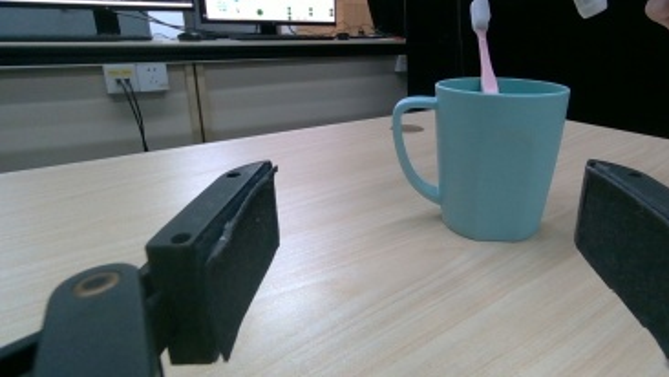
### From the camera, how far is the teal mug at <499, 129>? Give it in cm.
23.6cm.

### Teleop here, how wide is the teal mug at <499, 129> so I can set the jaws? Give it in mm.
107mm.

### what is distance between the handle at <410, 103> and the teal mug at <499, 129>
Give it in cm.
6.6cm.

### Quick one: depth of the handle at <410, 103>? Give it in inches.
10.7in.

